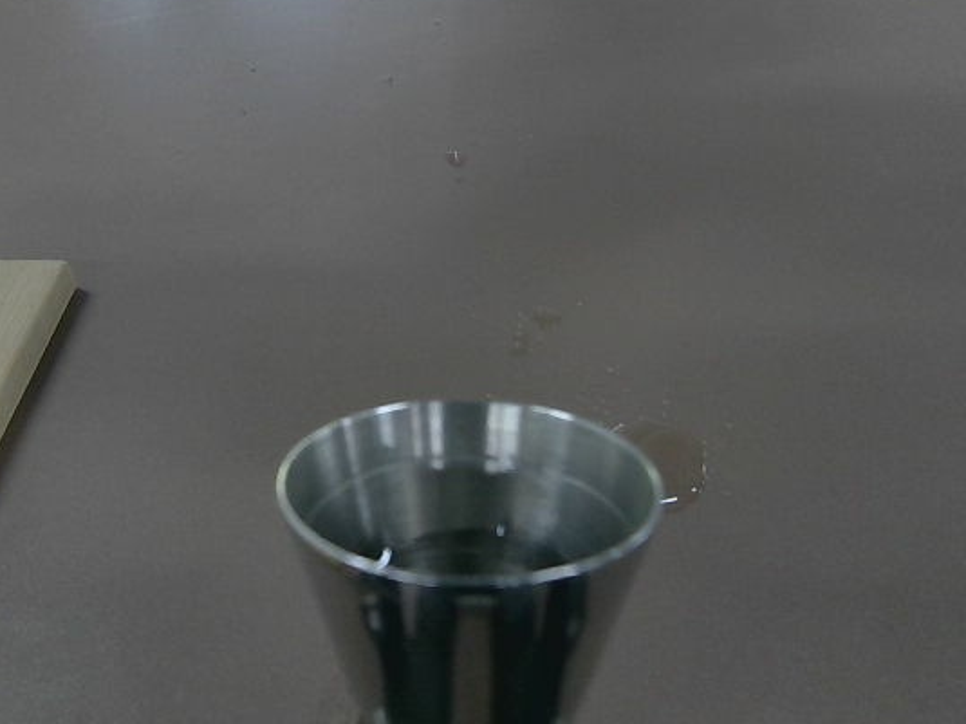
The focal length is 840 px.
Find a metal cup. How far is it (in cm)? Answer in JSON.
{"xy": [473, 533], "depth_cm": 12.9}
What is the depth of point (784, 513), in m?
0.303
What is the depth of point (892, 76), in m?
0.536
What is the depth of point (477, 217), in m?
0.441
